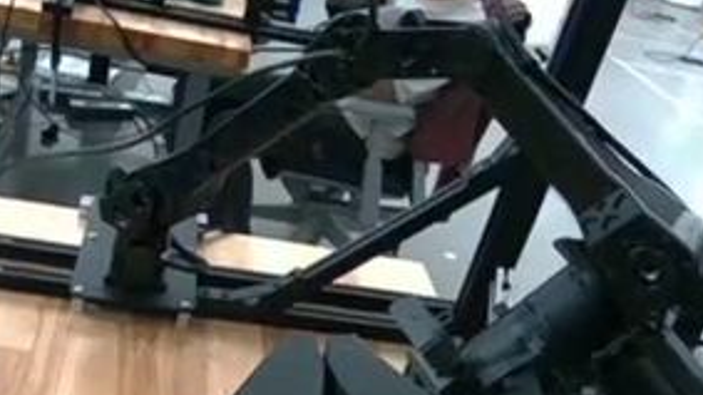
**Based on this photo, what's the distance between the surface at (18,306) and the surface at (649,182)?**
Estimated: 57.8 cm.

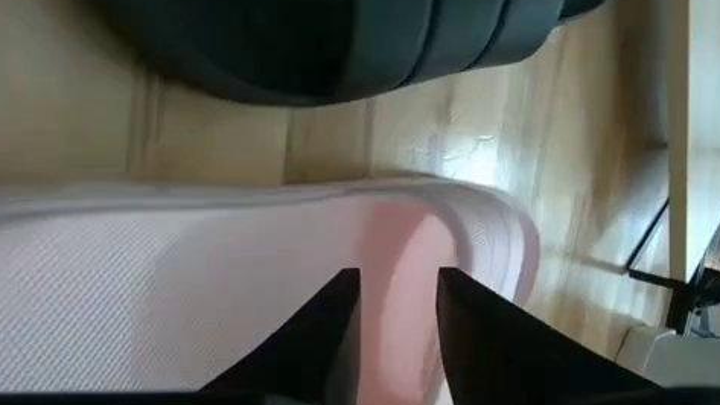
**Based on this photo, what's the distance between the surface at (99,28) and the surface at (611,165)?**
Estimated: 34.0 cm.

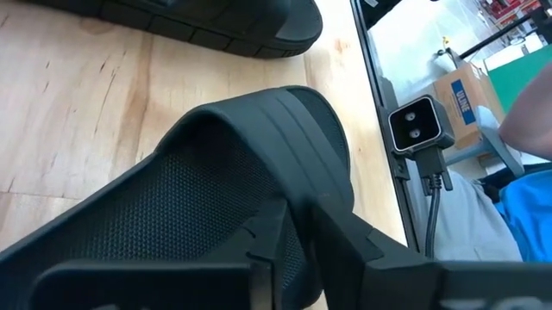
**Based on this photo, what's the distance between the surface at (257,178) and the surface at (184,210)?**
Estimated: 3.7 cm.

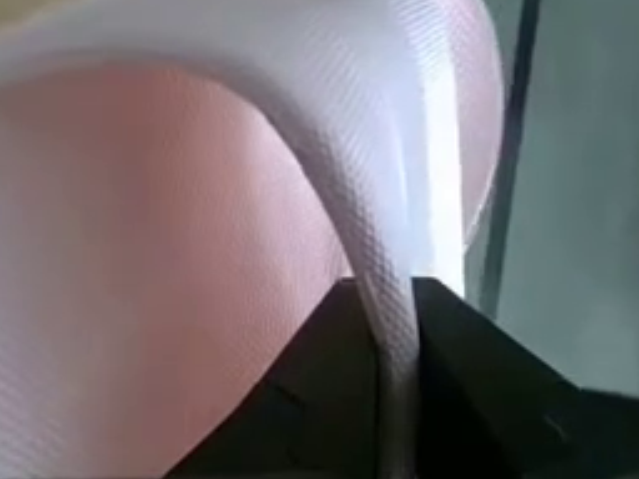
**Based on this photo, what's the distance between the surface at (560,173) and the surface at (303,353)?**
Estimated: 207.2 cm.

